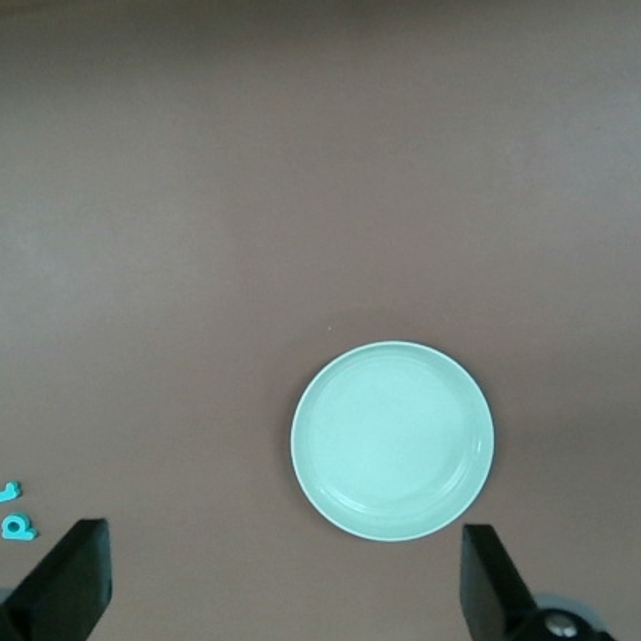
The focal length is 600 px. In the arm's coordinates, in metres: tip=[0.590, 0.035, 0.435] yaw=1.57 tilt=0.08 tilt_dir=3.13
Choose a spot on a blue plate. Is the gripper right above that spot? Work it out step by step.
Blue plate: at (394, 435)
Going straight down, the gripper lands at: (315, 363)
Offset right in the picture ≈ 0.078 m
Offset up in the picture ≈ -0.074 m
Picture right, in the arm's axes = (cos(yaw), sin(yaw)) = (cos(1.57), sin(1.57)) = (0.001, 1.000)
Picture up, in the arm's axes = (-sin(yaw), cos(yaw)) = (-1.000, 0.001)
Move = offset right * picture right + offset up * picture up = 0.078 * (0.001, 1.000) + (-0.074) * (-1.000, 0.001) = (0.074, 0.078) m
Target = tip + move = (0.590, 0.035) + (0.074, 0.078) = (0.664, 0.113) m
Distance to move = sqrt(0.074^2 + 0.078^2) = 0.108 m
Lined up (within 0.02 m)? 0.108 >= 0.02, so no
